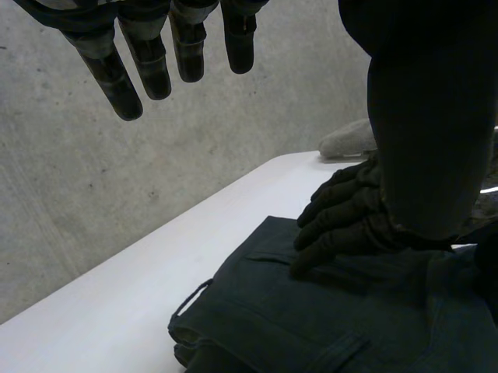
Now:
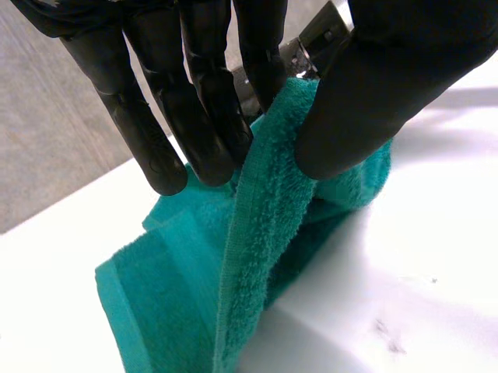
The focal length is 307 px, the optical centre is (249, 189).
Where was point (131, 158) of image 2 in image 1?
[106, 259]
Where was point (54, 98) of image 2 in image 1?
[21, 196]
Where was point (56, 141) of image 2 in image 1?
[16, 246]
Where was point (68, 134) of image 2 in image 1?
[33, 237]
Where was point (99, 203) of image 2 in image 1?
[58, 331]
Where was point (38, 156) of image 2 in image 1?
out of view
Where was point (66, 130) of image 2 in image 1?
[30, 232]
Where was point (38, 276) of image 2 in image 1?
out of view
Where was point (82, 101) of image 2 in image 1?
[54, 198]
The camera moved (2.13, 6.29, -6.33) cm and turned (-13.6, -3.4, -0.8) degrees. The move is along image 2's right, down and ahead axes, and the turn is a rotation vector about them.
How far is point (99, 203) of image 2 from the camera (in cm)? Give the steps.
In image 1: (58, 331)
Lens distortion: small
Without the rotation = (58, 331) rotated by (13.6, 3.4, 0.8) degrees = (94, 245)
Parallax in y = 245 - 203 = 42 px
Pixels from centre = 245 - 189 = 56 px
Depth = (focal length × move down - pixels from centre × move ahead) / parallax = (307 × 6.29 - 56 × (-6.33)) / 42 = (1931.03 - (-354.48)) / 42 = 2285.51 / 42 = 54.4 cm
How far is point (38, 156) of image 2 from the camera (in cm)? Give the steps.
In image 1: out of view, so can't triangulate
Estimated depth ≈ 61.0 cm
